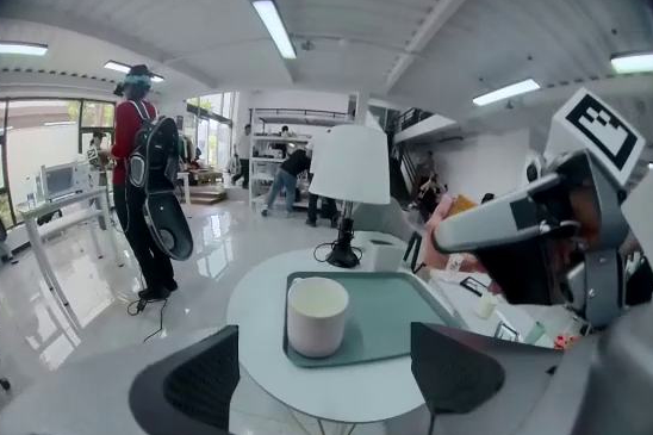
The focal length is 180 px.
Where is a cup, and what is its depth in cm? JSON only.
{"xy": [317, 315], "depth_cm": 20.0}
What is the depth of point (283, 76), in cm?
279.3
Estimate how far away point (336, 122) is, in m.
3.11
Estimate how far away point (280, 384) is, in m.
0.19
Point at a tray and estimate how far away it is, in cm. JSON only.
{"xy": [398, 318], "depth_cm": 32.1}
